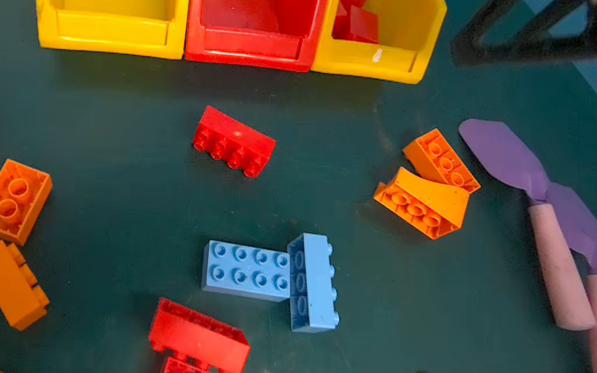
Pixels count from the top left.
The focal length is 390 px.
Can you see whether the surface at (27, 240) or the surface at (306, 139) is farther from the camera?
Between the surface at (27, 240) and the surface at (306, 139), the more distant from the lens is the surface at (306, 139).
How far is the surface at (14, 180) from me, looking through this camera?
The z-distance from the camera to the surface at (14, 180) is 23.2cm.
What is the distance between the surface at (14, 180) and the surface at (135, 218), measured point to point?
The surface at (14, 180) and the surface at (135, 218) are 9.1cm apart.
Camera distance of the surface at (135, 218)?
The z-distance from the camera to the surface at (135, 218) is 28.3cm.
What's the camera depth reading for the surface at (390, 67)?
The camera sees the surface at (390, 67) at a depth of 41.2cm.
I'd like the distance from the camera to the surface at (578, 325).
Judging by eye, the surface at (578, 325) is 40.0cm from the camera.
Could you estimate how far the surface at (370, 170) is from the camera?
The distance between the lens and the surface at (370, 170) is 40.4cm.
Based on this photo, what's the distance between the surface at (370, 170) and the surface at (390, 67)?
Between the surface at (370, 170) and the surface at (390, 67), the distance is 9.6cm.
